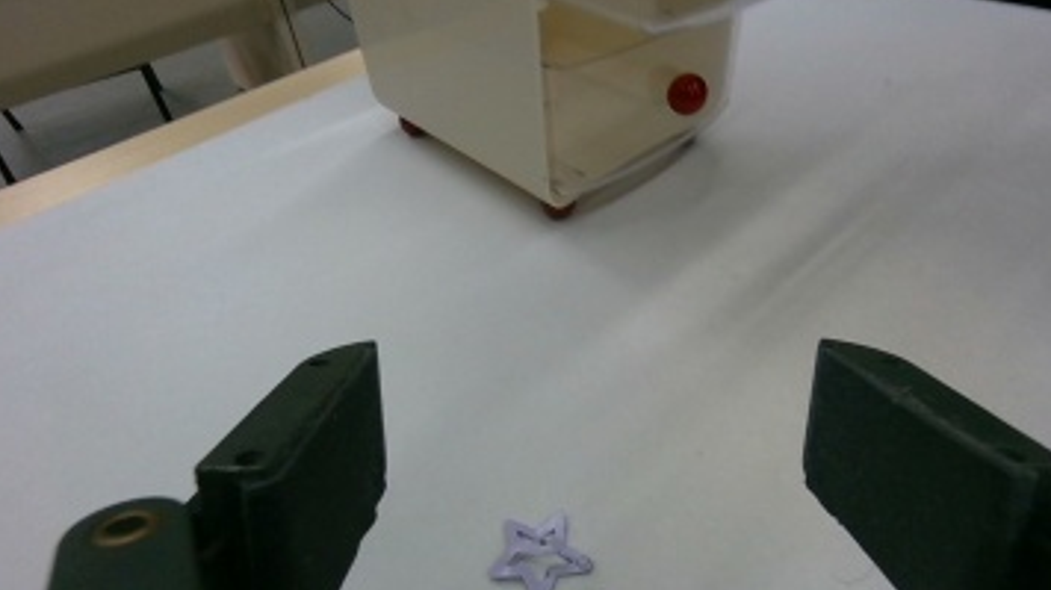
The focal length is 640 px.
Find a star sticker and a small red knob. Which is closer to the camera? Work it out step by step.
Star sticker: pixel (538, 541), depth ≈ 20.0 cm
Small red knob: pixel (686, 89), depth ≈ 27.4 cm
Compare the depths: 20.0 < 27.4
Closer to the camera: star sticker
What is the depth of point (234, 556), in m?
0.068
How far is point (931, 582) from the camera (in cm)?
7.6
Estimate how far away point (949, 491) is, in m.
0.073
